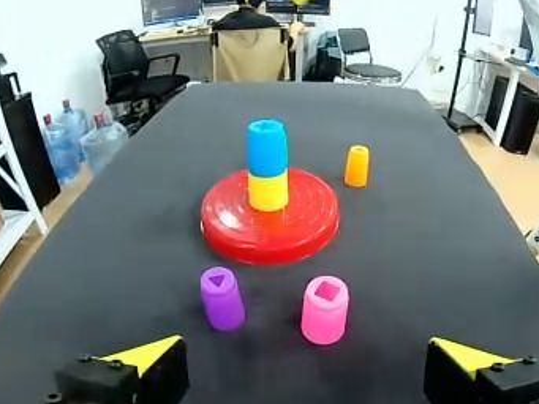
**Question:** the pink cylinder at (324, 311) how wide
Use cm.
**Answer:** 3.8

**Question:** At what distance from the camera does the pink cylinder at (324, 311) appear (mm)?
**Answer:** 258

